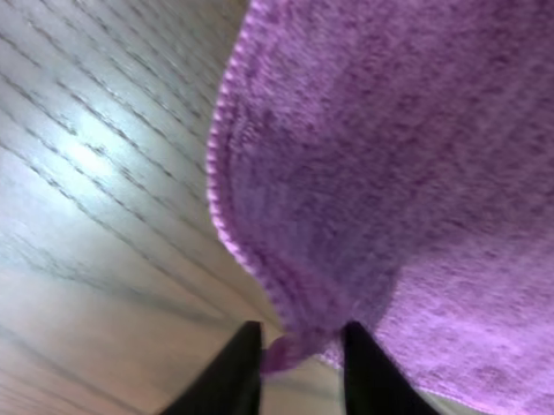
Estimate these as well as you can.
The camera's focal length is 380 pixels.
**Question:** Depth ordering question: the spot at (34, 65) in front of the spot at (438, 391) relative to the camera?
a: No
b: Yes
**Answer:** b

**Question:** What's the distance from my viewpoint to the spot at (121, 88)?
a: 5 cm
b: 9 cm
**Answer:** b

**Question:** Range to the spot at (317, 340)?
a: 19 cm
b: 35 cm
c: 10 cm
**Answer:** c

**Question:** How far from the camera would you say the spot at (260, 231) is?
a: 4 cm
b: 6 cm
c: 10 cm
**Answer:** c

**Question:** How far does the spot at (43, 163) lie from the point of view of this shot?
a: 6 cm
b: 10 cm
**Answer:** b

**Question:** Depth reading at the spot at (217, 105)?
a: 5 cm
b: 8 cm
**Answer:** b

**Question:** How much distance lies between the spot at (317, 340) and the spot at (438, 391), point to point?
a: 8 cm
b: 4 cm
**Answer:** a

